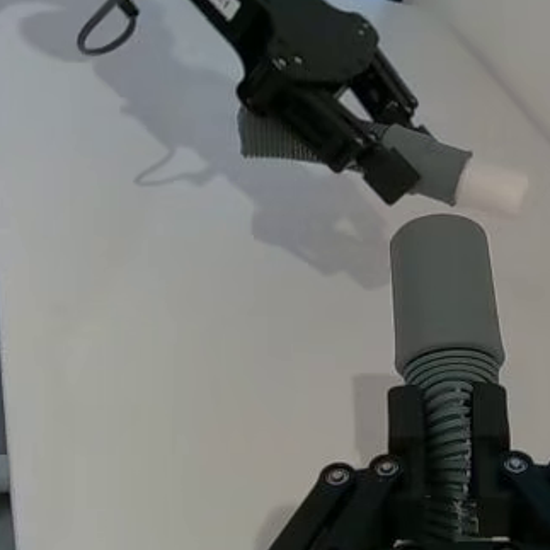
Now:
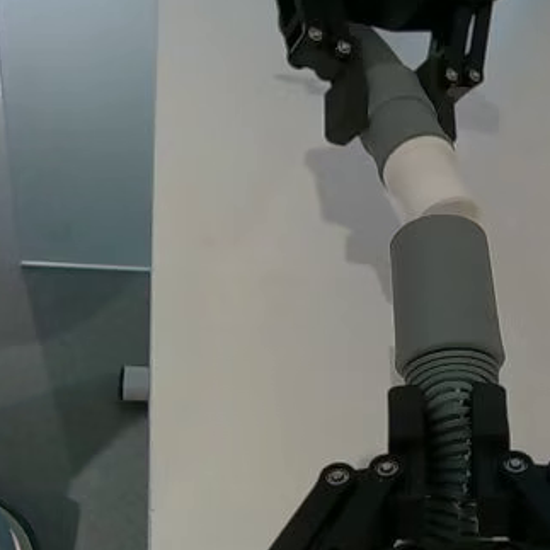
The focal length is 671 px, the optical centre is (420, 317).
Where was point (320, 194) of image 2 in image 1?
[183, 250]
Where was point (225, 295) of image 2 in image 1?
[89, 368]
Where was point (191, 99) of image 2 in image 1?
[30, 163]
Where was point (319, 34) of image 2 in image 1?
moved
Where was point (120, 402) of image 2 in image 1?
out of view
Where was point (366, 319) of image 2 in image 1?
[246, 374]
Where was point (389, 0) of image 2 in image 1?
moved
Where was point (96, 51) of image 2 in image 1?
out of view
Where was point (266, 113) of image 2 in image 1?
[115, 171]
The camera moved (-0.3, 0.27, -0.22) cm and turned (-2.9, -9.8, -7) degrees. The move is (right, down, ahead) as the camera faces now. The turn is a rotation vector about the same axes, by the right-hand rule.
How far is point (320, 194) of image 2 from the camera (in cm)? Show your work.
Match in image 1: (183, 250)
Lens distortion: small
With the camera's turn undone = (183, 250) rotated by (2.9, 9.8, 7) degrees = (316, 198)
Parallax in x = 316 − 320 = -4 px, too small to triangulate
Estimated depth ≈ 40.7 cm
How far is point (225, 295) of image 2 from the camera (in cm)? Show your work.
Match in image 1: (89, 368)
Lens distortion: small
With the camera's turn undone = (89, 368) rotated by (2.9, 9.8, 7) degrees = (220, 300)
Parallax in x = 220 − 225 = -5 px, too small to triangulate
Estimated depth ≈ 34.8 cm
